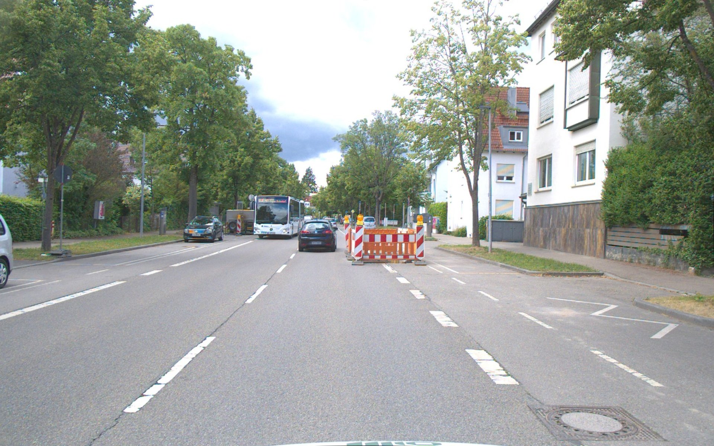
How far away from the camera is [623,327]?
877 centimetres

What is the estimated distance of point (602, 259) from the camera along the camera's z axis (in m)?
21.1

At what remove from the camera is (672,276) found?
1607cm

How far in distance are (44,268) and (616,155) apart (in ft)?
62.4

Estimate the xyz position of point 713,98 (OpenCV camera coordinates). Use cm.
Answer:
(603, -198, 1034)

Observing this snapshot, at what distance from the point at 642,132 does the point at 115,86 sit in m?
17.1

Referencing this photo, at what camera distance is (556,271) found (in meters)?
17.4

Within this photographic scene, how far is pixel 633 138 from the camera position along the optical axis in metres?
21.7

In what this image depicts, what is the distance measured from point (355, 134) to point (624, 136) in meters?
58.5

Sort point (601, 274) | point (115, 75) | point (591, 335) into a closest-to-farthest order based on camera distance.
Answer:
1. point (591, 335)
2. point (601, 274)
3. point (115, 75)

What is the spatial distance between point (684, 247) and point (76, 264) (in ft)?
60.9

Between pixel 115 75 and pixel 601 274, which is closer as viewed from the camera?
pixel 601 274

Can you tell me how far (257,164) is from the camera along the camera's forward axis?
198 feet

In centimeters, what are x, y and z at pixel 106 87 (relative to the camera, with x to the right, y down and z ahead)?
(-838, -409, 1960)

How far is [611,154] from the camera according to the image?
21.9 metres

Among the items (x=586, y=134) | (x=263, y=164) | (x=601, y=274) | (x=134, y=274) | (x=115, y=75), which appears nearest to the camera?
(x=134, y=274)

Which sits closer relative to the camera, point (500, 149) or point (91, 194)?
point (91, 194)

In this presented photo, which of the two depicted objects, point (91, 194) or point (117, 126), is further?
point (91, 194)

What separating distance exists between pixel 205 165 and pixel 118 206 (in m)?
6.78

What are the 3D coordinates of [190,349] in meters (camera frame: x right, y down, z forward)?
(-2.03, 1.47, 7.07)

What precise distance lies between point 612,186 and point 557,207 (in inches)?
234

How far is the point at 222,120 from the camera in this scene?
47.3 m

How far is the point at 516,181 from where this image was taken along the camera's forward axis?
154ft
